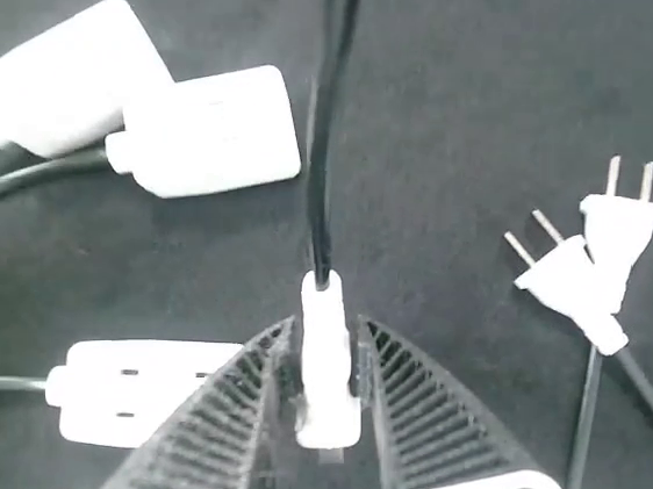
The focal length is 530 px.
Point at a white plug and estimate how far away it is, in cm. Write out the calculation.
Location: (618, 231)
Edges: (585, 216), (647, 244)
Size in the image = √((647 - 585)² + (244 - 216)²) = 68 px
Actual size ≈ 2.3 cm
Depth = focal length × actual size / size in the image = 530 × 2.3 / 68 = 17.9 cm
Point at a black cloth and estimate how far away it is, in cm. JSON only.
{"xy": [492, 105], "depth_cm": 19.1}
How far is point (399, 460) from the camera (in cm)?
8.6
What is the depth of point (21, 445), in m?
0.163
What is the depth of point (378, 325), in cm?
12.7
